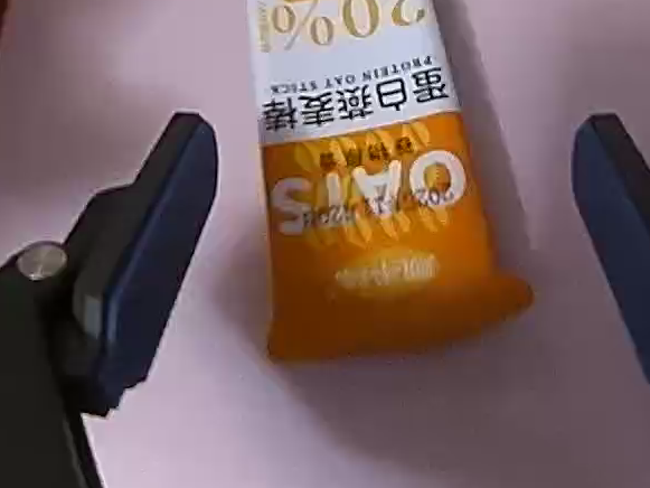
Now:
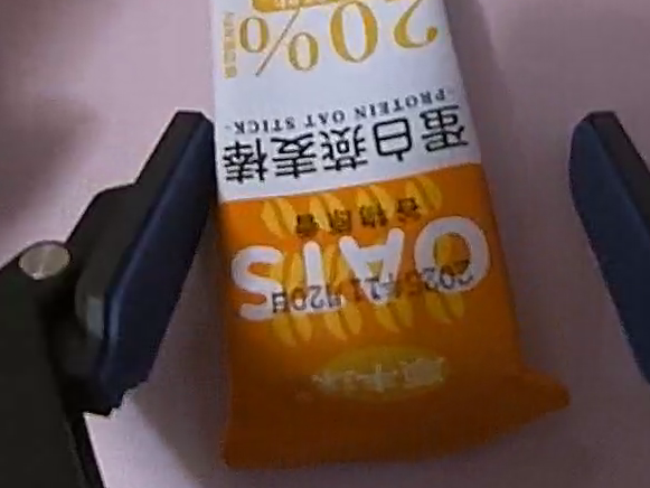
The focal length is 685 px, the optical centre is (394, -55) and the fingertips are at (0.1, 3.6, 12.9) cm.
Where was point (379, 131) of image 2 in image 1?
[381, 89]
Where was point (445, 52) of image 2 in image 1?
[431, 27]
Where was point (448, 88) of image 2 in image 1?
[433, 55]
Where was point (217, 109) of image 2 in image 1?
[256, 77]
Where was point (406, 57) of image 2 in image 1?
[401, 32]
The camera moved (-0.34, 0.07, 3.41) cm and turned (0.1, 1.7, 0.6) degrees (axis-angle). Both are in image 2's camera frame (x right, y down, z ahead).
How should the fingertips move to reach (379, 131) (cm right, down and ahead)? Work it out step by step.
Match in image 1: (381, 89)
Lens distortion: small
Without the rotation = (381, 89) rotated by (-0.1, -1.7, -0.6) degrees = (362, 91)
Shift in y = 91 - 131 = -40 px
Pixels from centre = 91 - (-55) = 146 px
Depth = (focal length * move down - pixels from centre * move ahead) / shift = (685 * 0.07 - 146 * 3.41) / (-40) = (47.95 - 497.86) / (-40) = -449.91 / (-40) = 11.2 cm
Right of the camera = (x - centre x) * depth / focal length = (379 - 394) * 11.2 / 685 = -0.2 cm
Down from the camera = (y - centre y) * depth / focal length = (131 - (-55)) * 11.2 / 685 = 3.0 cm
Offset = (right, down, depth) - fingertips = (-0.2, 3.0, 11.2) - (0.1, 3.6, 12.9) = (-0.3, -0.6, -1.7) cm
If I closed now, would that point be between the fingertips? yes
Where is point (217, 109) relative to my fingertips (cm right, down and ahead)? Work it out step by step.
Match in image 1: (256, 77)
Lens distortion: too large to triangulate
Depth by eye: about 11.0 cm
Right of the camera: about -3.0 cm
Down from the camera: about 2.7 cm
Offset = (right, down, depth) - fingertips = (-3.0, 2.7, 11.0) - (0.1, 3.6, 12.9) = (-3.1, -0.9, -1.9) cm
If I closed now, would that point be between the fingertips? maybe
